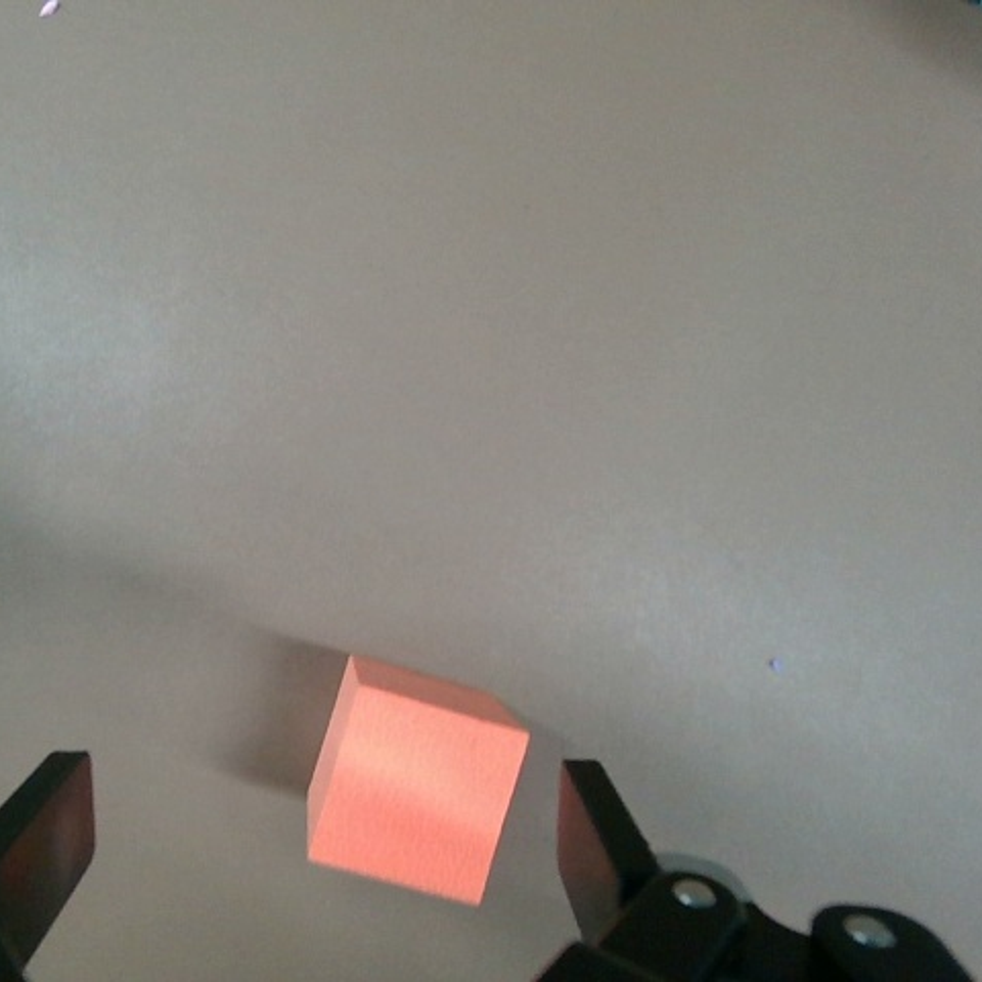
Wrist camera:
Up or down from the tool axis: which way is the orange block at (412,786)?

down

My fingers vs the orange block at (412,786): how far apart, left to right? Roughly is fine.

2 cm to the right

